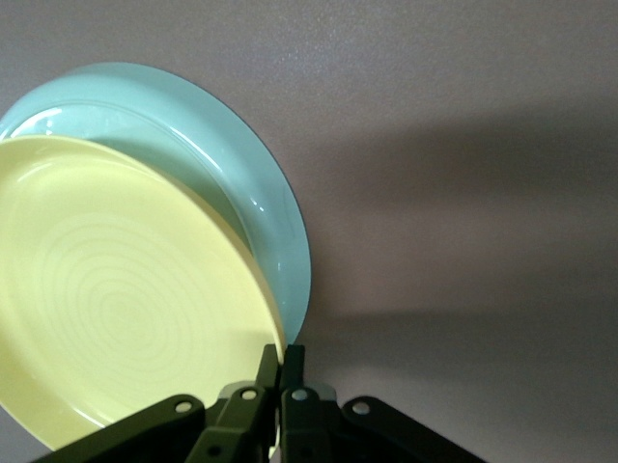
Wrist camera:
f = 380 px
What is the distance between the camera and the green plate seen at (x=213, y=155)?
around 146 mm

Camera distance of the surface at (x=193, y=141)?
around 145 mm

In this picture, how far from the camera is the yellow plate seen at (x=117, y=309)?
around 189 mm

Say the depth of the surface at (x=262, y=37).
around 139 mm

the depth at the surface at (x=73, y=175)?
around 164 mm

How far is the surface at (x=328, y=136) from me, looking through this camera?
around 144 mm

